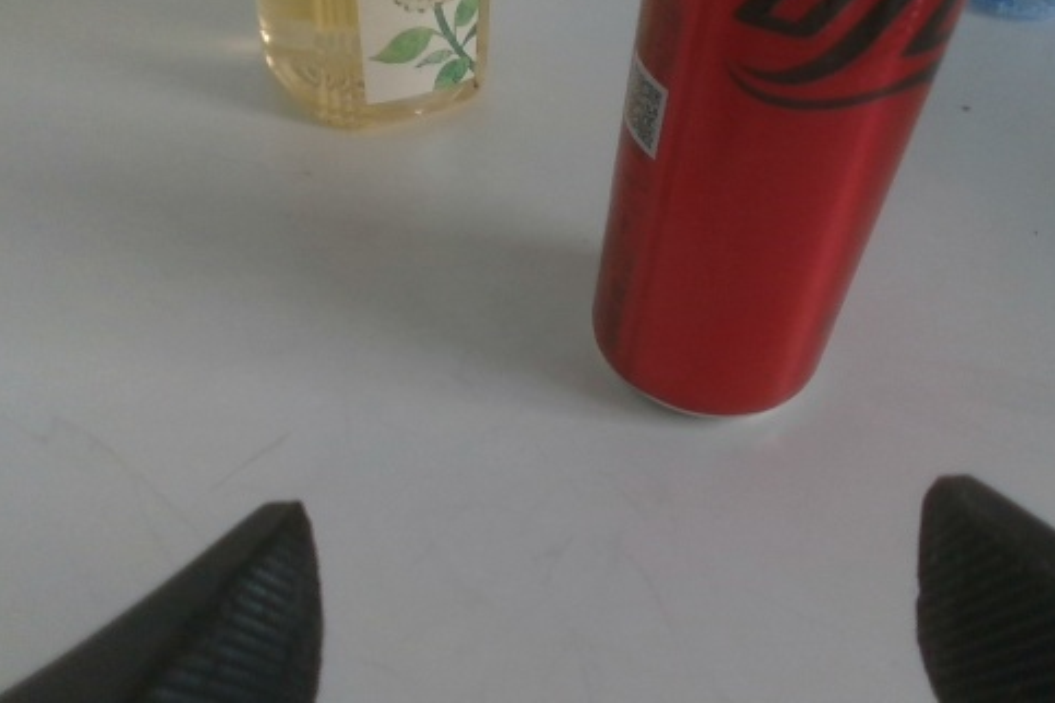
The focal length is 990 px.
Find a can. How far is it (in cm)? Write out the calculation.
Location: (778, 158)
Opposite edges: (624, 129), (893, 174)
Size in pixels = sqrt((893 - 624)**2 + (174 - 129)**2) = 273 px
True size ~ 5.4 cm
Distance from the camera = focal length * true size / size in pixels = 990 * 5.4 / 273 = 19.6 cm
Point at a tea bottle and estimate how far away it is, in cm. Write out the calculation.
Location: (374, 27)
Opposite edges: (258, 22), (488, 22)
Size in pixels = 488 - 258 = 230 px
True size ~ 6.9 cm
Distance from the camera = focal length * true size / size in pixels = 990 * 6.9 / 230 = 29.7 cm
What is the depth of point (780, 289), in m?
0.207
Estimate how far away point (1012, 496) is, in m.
0.228
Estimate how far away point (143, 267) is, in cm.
25.4
